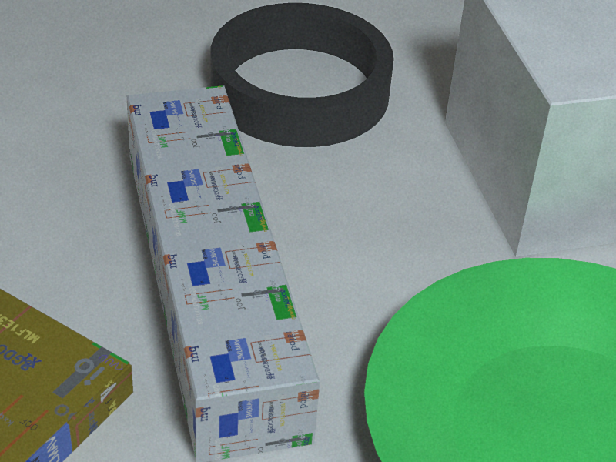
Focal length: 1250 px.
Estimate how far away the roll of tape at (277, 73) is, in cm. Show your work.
Real size ~ 9.0 cm
Opposite edges: (210, 70), (390, 79)
Apparent size = sqrt((390 - 210)**2 + (79 - 70)**2) = 180 px
Depth = focal length * real size / apparent size = 1250 * 9.0 / 180 = 62.5 cm
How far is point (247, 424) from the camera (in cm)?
46.3
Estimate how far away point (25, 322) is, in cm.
49.8
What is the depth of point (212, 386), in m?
0.451
